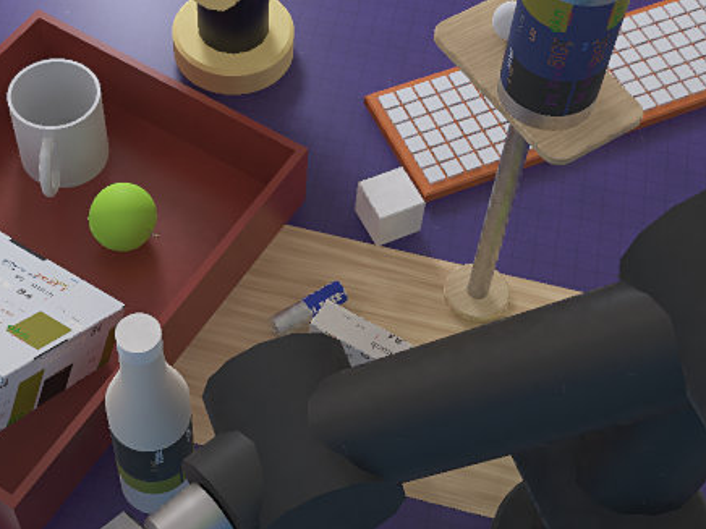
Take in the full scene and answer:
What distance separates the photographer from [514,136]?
0.95 m

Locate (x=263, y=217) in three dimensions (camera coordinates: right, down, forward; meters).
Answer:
(-0.077, -0.040, 1.115)

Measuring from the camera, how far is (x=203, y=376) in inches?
42.83

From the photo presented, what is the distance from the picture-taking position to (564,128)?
0.88 metres

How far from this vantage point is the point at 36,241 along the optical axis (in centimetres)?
114.8

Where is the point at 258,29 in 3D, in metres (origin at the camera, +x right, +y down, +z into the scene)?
(-0.090, -0.223, 1.232)

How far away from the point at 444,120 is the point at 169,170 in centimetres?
26.4

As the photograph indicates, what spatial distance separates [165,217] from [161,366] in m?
0.33

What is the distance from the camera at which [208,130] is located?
118.4 centimetres

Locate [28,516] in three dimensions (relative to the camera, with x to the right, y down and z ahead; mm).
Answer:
(-243, 189, 967)

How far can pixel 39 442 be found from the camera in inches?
41.04

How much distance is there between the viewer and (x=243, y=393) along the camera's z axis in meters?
0.84

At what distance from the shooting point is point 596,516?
852 mm

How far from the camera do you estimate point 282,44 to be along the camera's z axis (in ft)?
4.11
